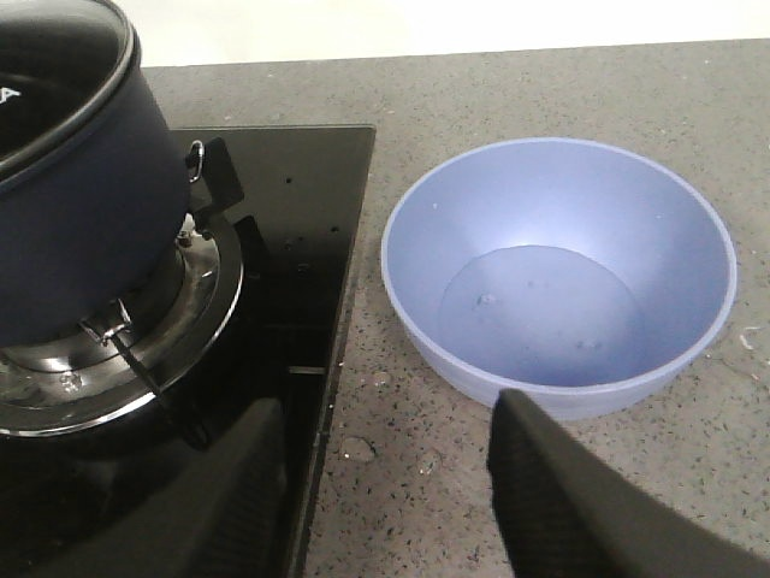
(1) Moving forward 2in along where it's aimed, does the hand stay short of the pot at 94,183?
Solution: yes
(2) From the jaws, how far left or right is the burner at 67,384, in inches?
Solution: left: 6.6
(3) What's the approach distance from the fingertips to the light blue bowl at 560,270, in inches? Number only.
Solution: 8.2
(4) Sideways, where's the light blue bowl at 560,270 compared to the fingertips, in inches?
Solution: right: 3.8
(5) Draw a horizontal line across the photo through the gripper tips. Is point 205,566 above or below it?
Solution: below
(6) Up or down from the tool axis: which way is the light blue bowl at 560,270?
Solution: down
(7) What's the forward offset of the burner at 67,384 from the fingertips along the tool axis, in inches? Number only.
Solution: 6.9
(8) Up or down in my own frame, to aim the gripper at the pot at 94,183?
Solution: up
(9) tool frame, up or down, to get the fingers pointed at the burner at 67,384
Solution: down
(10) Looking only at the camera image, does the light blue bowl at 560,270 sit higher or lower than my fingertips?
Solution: higher
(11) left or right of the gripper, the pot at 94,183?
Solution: left
